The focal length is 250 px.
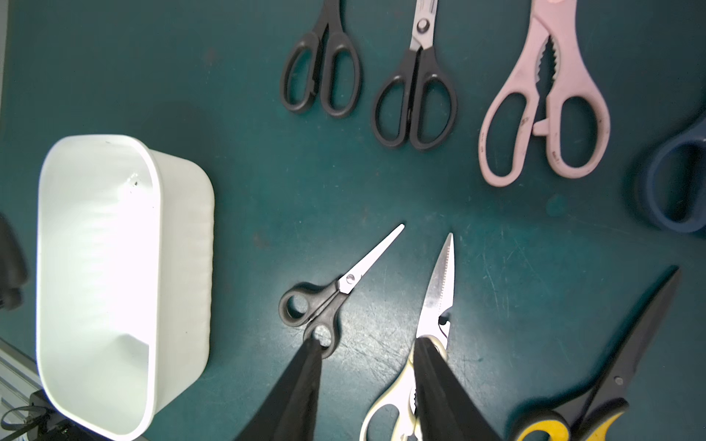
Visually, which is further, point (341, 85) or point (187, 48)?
point (187, 48)

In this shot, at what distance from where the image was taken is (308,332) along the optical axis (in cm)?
22.7

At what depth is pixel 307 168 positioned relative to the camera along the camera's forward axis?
23.4cm

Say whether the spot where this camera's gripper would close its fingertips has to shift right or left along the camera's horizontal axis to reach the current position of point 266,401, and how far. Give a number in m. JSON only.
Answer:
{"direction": "left", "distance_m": 0.027}

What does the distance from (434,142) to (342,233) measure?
10.4cm

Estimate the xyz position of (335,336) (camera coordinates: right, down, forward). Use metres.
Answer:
(-0.016, 0.098, 0.219)

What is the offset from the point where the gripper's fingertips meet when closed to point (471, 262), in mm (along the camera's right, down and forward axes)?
(87, -19, 99)

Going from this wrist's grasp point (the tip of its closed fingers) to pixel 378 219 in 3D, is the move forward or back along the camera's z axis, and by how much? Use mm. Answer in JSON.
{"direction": "forward", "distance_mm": 120}

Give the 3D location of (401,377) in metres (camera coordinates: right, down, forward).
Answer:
(0.039, 0.121, 0.202)

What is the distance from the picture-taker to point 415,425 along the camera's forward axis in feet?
0.651

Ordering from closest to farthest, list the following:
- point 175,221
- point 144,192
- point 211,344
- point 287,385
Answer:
point 287,385, point 175,221, point 211,344, point 144,192

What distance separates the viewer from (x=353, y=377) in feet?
0.722

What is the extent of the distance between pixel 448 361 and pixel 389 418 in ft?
0.232

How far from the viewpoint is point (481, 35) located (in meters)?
0.191

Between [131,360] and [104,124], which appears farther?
[104,124]

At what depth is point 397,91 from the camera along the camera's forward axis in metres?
0.208

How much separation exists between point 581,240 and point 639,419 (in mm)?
114

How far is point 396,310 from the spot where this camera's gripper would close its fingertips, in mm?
121

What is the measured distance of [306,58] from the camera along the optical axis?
23.5cm

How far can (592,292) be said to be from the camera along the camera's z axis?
0.560ft

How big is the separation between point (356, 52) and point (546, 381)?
28.6 centimetres

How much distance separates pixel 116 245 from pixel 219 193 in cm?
16.7

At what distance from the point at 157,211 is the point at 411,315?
219 millimetres

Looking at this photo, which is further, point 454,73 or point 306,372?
point 454,73

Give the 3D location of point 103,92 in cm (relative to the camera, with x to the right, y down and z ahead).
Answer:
(-32.8, -15.3, 32.3)

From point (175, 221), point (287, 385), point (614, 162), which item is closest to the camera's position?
point (287, 385)

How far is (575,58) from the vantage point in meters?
0.166
